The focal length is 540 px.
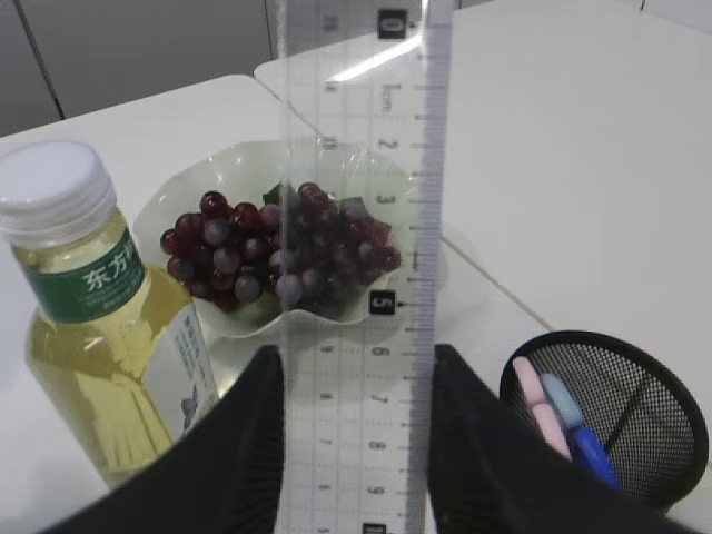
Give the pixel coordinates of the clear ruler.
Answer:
(359,221)

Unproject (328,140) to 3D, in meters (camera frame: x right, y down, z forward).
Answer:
(-0.006, -0.021, 0.108)

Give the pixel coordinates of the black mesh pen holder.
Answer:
[623, 399]

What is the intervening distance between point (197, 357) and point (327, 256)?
183 mm

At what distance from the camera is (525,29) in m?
0.824

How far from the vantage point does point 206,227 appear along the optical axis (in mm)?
364

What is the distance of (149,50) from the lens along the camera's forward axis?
1.031 meters

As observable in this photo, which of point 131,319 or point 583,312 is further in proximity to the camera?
point 583,312

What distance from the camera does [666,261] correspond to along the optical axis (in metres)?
0.445

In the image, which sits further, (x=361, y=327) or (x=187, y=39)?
(x=187, y=39)

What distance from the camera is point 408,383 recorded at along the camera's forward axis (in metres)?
0.111

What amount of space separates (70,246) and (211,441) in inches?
5.60

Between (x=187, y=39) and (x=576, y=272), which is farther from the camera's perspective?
(x=187, y=39)

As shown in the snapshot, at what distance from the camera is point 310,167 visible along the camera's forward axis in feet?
0.358

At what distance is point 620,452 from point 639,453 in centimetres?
1.3

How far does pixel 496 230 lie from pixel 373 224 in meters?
0.388

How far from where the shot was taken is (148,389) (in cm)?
23.6

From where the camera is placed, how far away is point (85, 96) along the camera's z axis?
1.003 metres

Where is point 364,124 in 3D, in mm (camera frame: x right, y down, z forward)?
(1, -24, 107)
